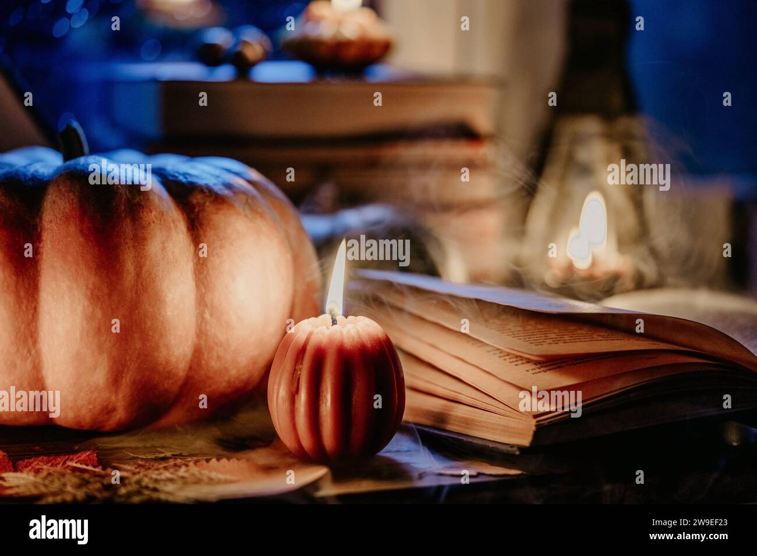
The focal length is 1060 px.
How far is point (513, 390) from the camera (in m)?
0.397
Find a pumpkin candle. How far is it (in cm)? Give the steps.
Position in the image: (336, 384)
Endpoints: (335, 462), (342, 241)
Apparent span = √((342 - 335)² + (462 - 241)²) = 221 px
Actual span ≈ 8.0 cm
Distance from the camera = focal length × actual span / apparent span = 1060 × 8.0 / 221 = 38.4 cm
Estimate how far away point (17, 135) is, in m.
0.544
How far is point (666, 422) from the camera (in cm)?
40.2
